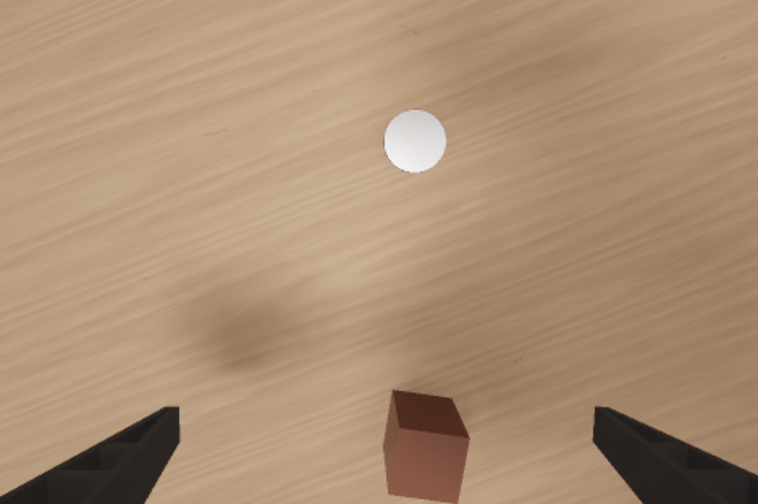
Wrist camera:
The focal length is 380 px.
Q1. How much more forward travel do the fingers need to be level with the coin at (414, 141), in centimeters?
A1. 2.5 centimeters

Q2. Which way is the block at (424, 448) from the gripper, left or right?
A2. Right

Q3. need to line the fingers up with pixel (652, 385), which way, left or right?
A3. Right

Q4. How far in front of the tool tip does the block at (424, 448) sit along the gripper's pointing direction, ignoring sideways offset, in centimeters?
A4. 0.6 centimeters

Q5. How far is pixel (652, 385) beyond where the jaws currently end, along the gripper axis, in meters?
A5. 0.025 meters

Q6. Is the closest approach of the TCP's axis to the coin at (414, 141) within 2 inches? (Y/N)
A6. N

